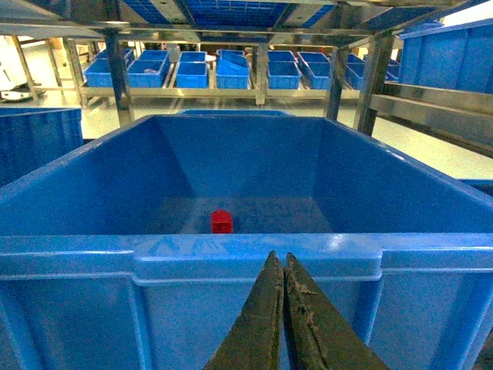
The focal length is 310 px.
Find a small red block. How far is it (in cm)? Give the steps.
Pixel: (222, 222)
Endpoints: (210, 221), (233, 221)
Apparent size = 233 - 210 = 23 px
True size: about 3.4 cm
Depth = focal length * true size / apparent size = 310 * 3.4 / 23 = 45.8 cm
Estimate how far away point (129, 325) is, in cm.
17.4
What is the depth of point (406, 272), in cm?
16.3
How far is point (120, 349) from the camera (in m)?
0.18
